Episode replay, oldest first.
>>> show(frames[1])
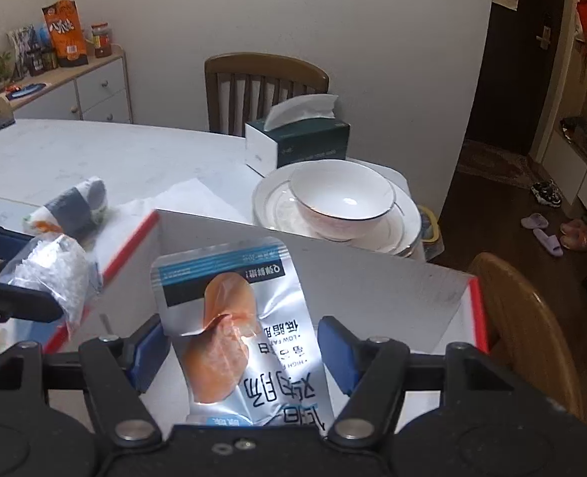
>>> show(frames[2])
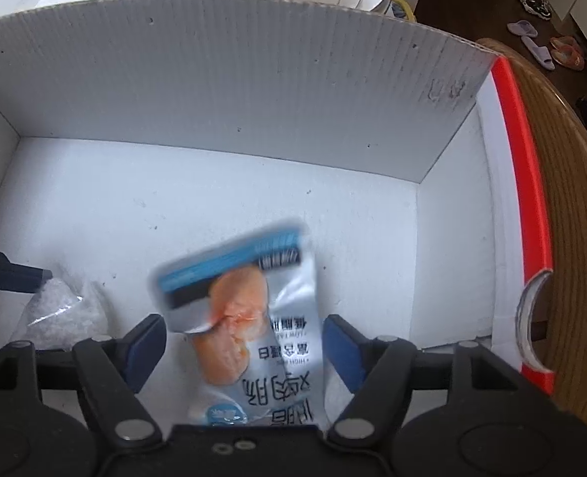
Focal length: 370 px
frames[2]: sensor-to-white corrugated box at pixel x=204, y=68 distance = 0.15 m
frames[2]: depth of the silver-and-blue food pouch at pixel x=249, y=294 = 0.15 m
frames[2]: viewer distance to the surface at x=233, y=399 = 0.13 m
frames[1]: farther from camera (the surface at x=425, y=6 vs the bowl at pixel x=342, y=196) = the surface at x=425, y=6
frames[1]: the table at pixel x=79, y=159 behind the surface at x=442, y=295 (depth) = 0.30 m
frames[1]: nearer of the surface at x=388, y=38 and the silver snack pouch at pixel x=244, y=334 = the silver snack pouch at pixel x=244, y=334
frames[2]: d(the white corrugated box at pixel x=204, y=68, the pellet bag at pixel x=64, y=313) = 0.13 m
